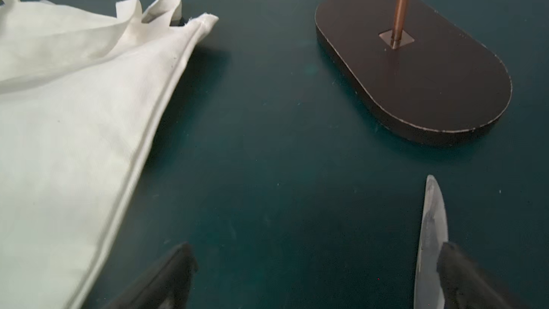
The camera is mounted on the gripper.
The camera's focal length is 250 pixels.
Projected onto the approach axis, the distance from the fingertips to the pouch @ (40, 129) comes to 10.8 cm.
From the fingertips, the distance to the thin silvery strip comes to 10.4 cm.
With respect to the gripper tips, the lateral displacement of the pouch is 20.9 cm to the left.
